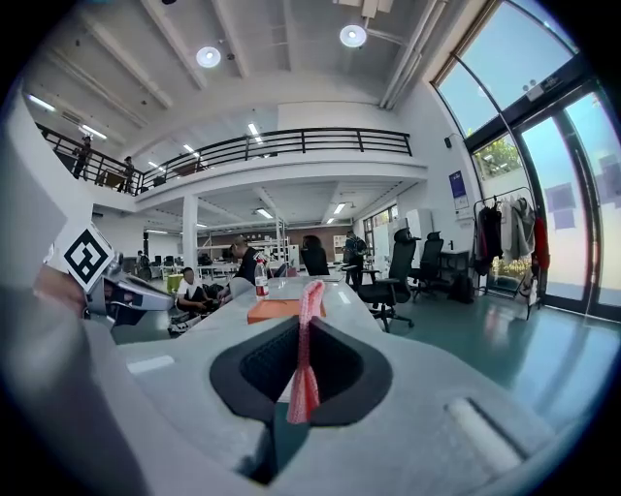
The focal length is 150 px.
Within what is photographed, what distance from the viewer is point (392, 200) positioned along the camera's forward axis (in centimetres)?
398.8

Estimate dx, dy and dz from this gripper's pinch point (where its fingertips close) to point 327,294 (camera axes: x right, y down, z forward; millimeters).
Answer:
(122, 229, 699)

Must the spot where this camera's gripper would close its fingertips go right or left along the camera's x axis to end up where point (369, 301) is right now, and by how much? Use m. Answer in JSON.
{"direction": "right", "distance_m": 0.649}

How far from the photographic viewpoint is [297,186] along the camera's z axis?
3582 mm

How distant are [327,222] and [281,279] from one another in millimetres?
4583

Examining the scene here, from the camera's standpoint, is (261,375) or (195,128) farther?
(195,128)

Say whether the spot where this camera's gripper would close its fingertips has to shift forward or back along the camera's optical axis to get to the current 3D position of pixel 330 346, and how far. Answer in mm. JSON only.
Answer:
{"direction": "back", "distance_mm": 31}

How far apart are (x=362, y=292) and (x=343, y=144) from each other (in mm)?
3022

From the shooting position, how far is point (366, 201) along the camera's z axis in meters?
4.695

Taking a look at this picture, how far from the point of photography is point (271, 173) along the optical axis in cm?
264.9

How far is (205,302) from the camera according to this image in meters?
1.930

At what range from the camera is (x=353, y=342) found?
0.218ft

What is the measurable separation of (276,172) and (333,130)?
170.4 cm

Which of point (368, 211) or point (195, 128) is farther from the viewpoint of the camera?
point (368, 211)

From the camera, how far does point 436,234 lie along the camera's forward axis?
2103 millimetres

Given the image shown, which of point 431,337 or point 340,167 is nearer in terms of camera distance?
point 431,337

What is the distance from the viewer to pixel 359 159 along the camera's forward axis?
2.558 m

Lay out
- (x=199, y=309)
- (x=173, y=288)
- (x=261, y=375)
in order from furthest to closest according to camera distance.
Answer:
(x=173, y=288) > (x=199, y=309) > (x=261, y=375)

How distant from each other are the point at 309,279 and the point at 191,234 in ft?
9.662

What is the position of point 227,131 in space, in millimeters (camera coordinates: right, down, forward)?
(-2220, -3165, 3181)

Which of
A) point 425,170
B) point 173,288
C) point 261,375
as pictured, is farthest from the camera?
point 173,288

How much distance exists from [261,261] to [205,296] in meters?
2.046

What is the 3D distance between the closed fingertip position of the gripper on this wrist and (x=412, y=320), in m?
2.173

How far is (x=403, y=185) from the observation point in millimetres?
3251

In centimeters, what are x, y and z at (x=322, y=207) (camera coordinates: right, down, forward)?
(53.8, -129.4, 504.3)

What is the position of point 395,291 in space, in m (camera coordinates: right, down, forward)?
(0.950, 0.504, 1.405)

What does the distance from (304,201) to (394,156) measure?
2830 millimetres
